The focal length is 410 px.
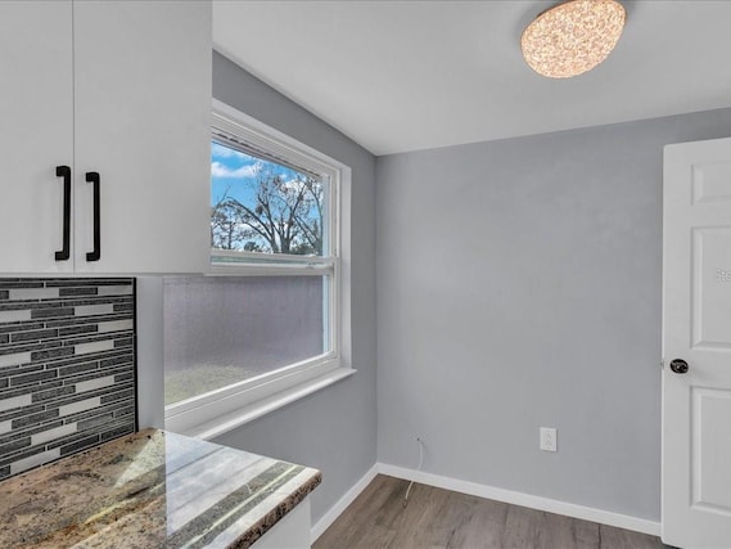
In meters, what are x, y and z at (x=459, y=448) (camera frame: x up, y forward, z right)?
(-1.12, 2.64, 0.61)

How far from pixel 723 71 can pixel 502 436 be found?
7.02 feet

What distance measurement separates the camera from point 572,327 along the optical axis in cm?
237

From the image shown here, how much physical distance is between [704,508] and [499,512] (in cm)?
99

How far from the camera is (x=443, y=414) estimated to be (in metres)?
2.69

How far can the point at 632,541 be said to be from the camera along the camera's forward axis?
211 cm

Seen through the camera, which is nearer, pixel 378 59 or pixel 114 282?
pixel 114 282

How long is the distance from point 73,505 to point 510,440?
7.54 ft

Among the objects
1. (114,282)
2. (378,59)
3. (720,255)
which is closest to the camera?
(114,282)

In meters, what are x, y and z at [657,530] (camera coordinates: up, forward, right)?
(-1.36, 2.17, 1.56)

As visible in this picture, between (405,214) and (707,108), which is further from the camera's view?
(405,214)

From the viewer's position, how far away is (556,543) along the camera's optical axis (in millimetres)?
2103

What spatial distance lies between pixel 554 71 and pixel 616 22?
0.24 meters

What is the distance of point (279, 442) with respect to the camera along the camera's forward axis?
190 centimetres

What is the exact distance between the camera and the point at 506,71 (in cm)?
172

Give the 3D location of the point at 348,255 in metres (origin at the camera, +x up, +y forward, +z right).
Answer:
(0.12, 2.55, -0.10)

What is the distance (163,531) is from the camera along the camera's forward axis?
78cm

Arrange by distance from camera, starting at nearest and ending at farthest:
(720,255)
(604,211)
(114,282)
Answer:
(114,282) < (720,255) < (604,211)

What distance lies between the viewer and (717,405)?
6.35ft

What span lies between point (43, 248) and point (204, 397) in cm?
106

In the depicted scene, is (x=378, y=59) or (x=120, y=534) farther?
(x=378, y=59)

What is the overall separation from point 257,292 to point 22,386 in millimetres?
1053

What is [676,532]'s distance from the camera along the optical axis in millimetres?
2016
